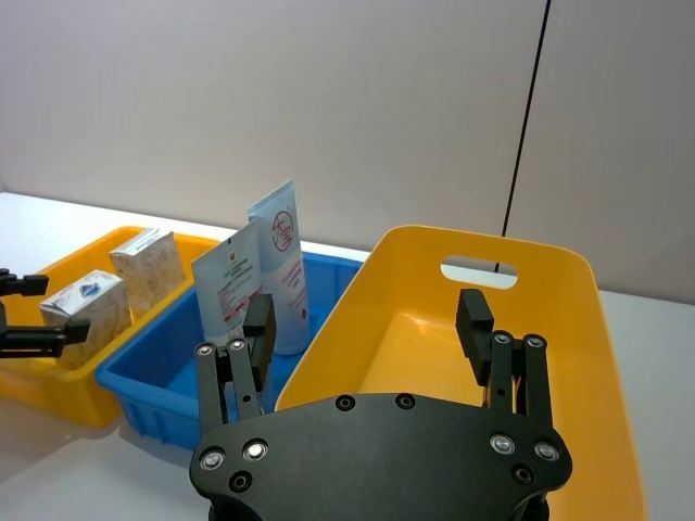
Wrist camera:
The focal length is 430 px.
Q: Tell me the distance between the camera and point (365, 278).
A: approximately 0.388 m
Q: i need the depth for point (635, 72)
A: approximately 0.418 m
Q: Estimate the camera's range to point (363, 173).
A: approximately 0.566 m
Q: Camera distance of point (426, 202)?
A: approximately 0.557 m
